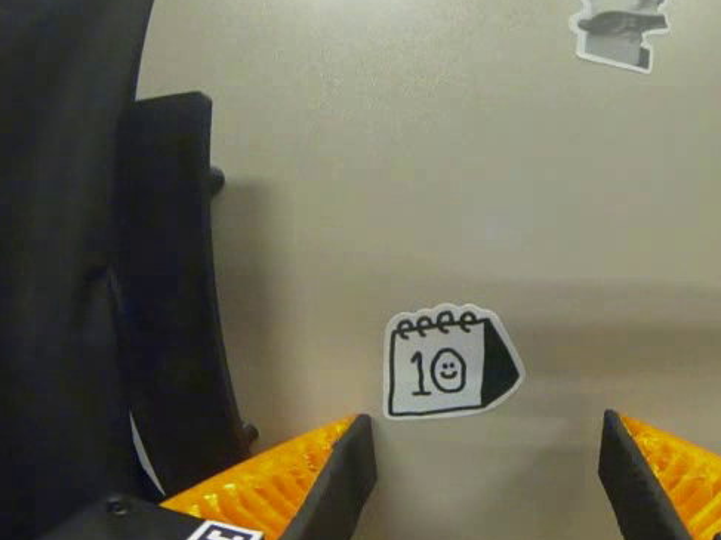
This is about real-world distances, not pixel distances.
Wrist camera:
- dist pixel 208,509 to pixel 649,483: 10 cm
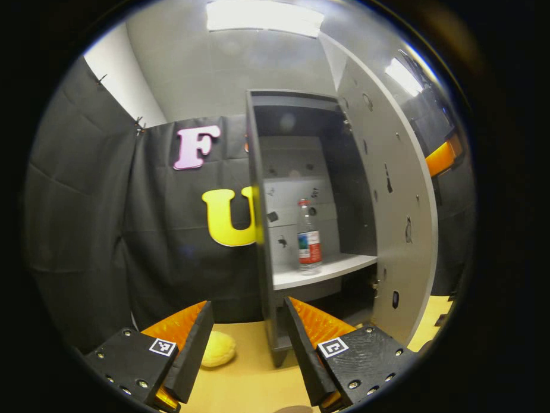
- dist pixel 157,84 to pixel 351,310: 325 cm
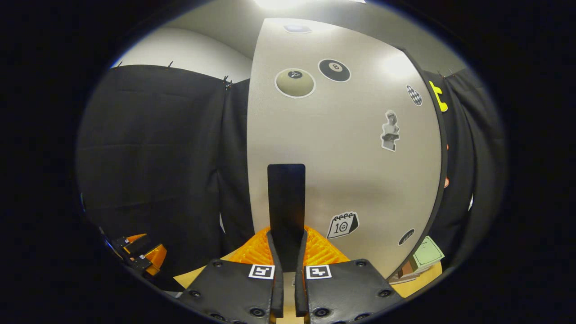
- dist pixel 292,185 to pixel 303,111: 9 cm
